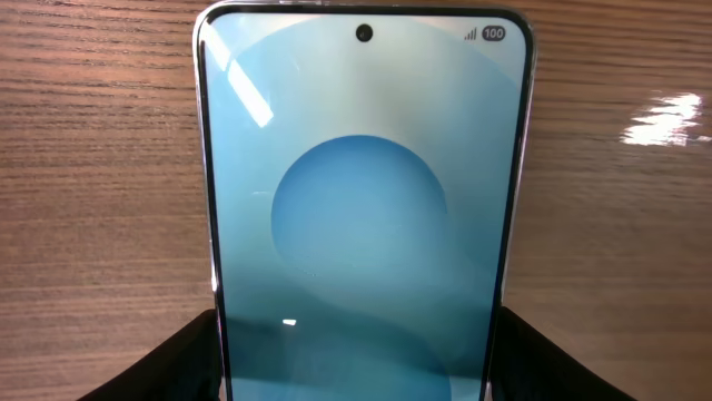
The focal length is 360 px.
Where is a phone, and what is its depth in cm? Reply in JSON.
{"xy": [364, 98], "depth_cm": 7.6}
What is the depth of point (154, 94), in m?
0.109
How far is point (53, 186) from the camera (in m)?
0.113
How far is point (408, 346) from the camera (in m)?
0.089
